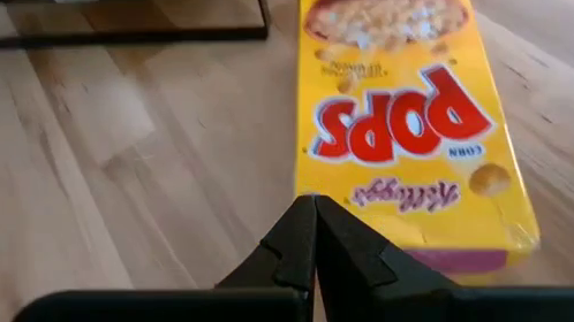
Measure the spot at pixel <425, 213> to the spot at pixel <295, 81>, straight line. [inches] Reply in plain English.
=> Straight-line distance, the spot at pixel <425, 213> to the spot at pixel <295, 81>: 3.8in.
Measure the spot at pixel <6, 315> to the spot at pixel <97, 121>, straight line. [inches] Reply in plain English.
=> Straight-line distance, the spot at pixel <6, 315> to the spot at pixel <97, 121>: 3.9in.
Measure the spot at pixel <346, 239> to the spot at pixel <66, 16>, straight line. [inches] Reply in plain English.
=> Straight-line distance, the spot at pixel <346, 239> to the spot at pixel <66, 16>: 10.4in.
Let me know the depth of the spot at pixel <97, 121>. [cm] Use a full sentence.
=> Looking through the camera, the spot at pixel <97, 121> is about 20.2cm away.
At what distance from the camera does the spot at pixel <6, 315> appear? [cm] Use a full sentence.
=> Relative to the camera, the spot at pixel <6, 315> sits at a depth of 15.7cm.
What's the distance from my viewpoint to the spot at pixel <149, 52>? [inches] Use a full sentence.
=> Seen from the camera, the spot at pixel <149, 52> lies at a depth of 8.7in.
